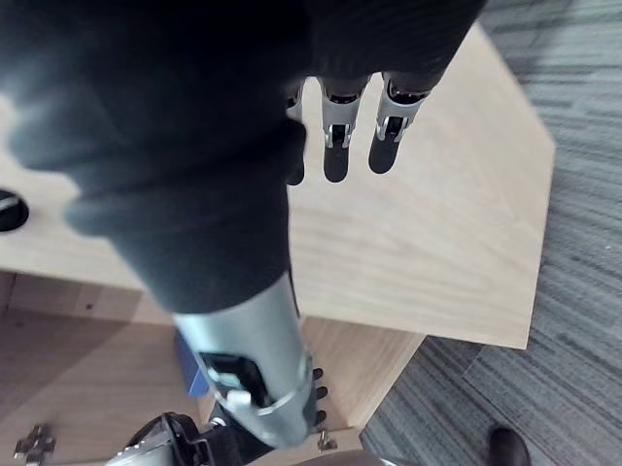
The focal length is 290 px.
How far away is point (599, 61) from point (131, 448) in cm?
101.2

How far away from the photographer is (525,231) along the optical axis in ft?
1.691

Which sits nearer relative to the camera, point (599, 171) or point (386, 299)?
point (386, 299)

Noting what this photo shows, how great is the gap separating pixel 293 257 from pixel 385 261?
0.117 meters

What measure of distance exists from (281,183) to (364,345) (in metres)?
0.829

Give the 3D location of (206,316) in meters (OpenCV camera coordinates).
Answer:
(-0.031, 0.024, 0.097)

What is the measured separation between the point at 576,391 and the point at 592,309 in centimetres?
15.0

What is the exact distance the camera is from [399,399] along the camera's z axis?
2.539 ft

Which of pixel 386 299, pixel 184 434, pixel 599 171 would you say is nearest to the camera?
pixel 184 434

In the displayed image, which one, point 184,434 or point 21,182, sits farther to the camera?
point 184,434

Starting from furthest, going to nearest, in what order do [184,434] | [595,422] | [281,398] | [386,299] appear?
1. [595,422]
2. [386,299]
3. [184,434]
4. [281,398]

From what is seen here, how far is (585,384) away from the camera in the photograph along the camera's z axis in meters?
0.511

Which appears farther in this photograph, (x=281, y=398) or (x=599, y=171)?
(x=599, y=171)

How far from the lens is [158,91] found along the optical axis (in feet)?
0.140

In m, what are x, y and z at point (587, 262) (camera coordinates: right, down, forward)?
(0.536, 0.036, 0.550)

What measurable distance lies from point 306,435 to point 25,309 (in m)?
0.748

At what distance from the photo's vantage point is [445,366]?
0.706 meters

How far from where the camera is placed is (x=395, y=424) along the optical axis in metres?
0.767

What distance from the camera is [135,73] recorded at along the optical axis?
0.131 ft

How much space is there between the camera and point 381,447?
782mm

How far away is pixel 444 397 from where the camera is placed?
69.1cm

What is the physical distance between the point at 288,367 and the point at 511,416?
2.225 feet

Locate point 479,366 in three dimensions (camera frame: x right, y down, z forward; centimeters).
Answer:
(39.1, 27.2, 65.2)
